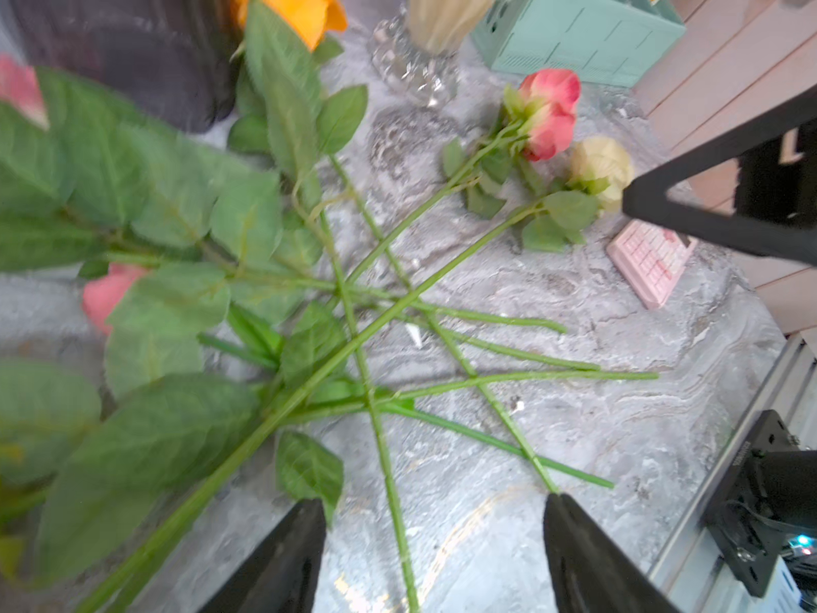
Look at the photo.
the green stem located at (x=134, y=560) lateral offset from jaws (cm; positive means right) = -10
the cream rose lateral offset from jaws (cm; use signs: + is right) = +17
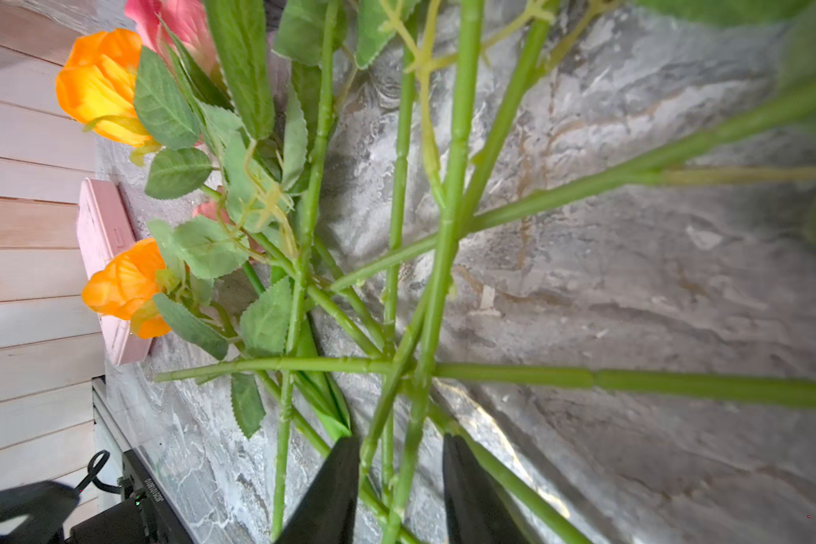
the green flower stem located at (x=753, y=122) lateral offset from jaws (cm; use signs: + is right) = +8
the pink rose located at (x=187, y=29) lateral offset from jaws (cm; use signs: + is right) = -11
